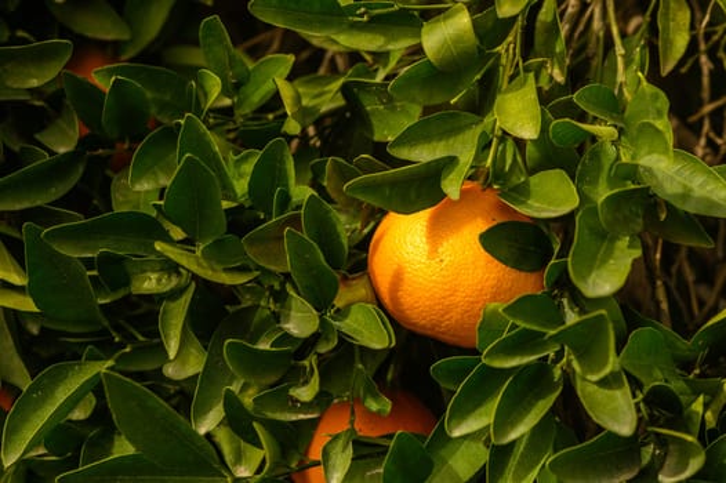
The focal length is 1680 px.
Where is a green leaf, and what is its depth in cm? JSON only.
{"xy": [108, 235], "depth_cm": 70.7}
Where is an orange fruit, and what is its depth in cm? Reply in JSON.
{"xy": [445, 265], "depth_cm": 67.2}
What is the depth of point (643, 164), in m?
0.64
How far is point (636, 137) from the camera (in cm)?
64.4
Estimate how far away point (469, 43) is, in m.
0.67
